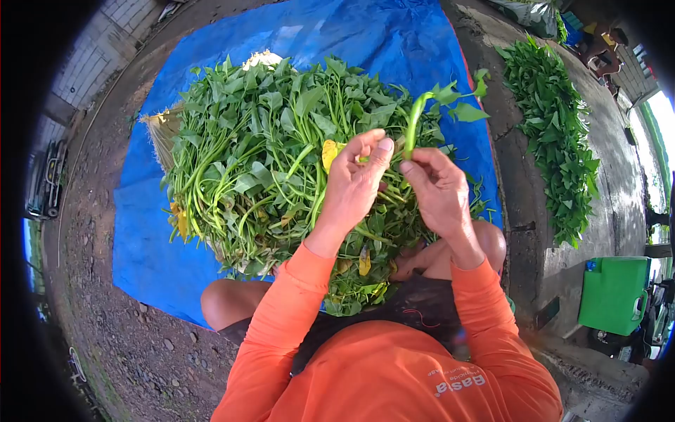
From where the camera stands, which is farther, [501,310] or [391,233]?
[391,233]

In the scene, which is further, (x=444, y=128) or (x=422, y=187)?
(x=444, y=128)

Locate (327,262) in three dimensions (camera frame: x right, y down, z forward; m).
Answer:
(-0.042, 0.063, 0.294)

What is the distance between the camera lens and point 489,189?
82.9cm

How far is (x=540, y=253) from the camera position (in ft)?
1.797

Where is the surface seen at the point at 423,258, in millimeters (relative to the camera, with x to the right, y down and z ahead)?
(171, 107, 537)

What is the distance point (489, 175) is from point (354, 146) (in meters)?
0.806

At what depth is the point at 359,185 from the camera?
0.887 feet

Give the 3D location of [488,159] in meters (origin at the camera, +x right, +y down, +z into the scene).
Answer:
(0.598, -0.263, 0.833)

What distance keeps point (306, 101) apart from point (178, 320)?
116.1cm

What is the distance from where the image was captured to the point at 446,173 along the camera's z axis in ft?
0.873

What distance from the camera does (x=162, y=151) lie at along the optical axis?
2.068 ft

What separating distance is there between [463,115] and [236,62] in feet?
3.951

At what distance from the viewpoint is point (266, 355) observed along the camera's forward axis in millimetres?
247

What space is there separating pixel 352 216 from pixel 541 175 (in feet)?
2.464

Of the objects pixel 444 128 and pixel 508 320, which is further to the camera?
pixel 444 128

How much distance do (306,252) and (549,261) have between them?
80.8 cm

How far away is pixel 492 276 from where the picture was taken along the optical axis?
0.954ft

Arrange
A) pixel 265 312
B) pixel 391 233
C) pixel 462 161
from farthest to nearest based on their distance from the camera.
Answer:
pixel 462 161 → pixel 391 233 → pixel 265 312

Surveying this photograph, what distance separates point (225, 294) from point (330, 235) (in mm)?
285

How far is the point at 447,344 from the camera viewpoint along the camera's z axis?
433mm

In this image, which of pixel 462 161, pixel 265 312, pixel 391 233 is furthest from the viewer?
pixel 462 161

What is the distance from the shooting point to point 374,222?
23.74 inches
